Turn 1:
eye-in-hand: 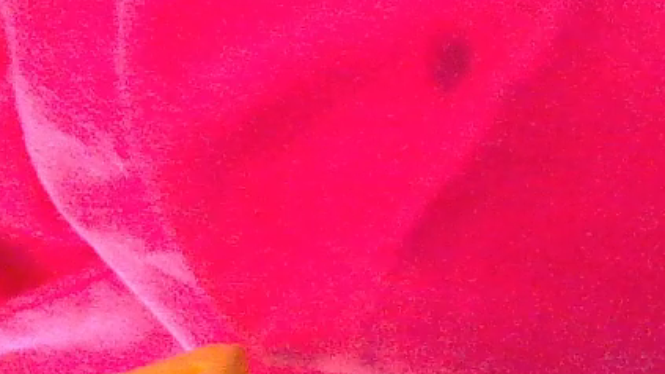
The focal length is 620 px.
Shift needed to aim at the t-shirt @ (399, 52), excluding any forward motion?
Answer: 0.7 cm right, then 4.1 cm up
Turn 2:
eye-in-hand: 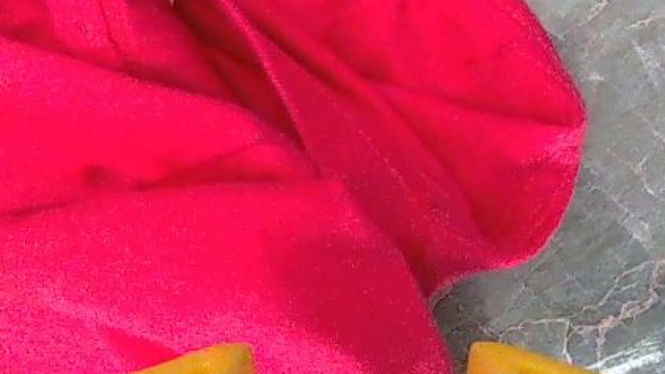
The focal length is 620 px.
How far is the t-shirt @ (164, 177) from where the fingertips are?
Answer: 7.0 cm
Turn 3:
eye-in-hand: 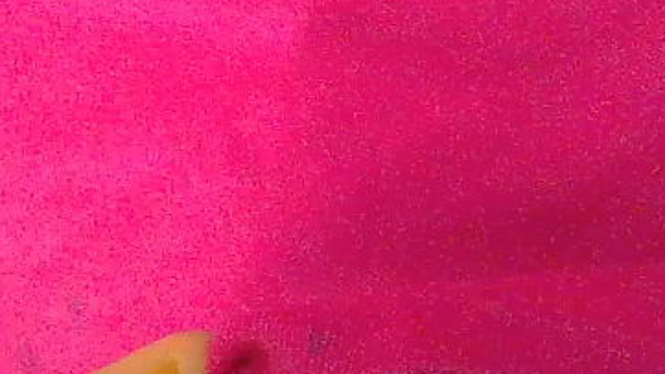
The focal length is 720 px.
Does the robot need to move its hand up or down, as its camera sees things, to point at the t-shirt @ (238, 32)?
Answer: up
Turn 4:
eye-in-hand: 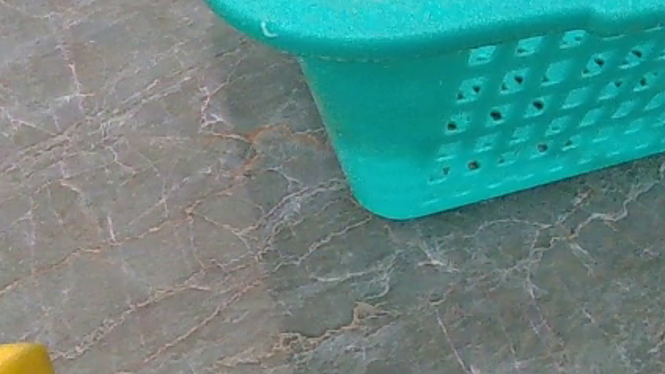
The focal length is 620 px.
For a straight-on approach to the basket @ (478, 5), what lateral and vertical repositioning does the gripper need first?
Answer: 1.9 cm right, then 4.8 cm up
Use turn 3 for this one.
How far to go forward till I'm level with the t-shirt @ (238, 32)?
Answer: 5.8 cm
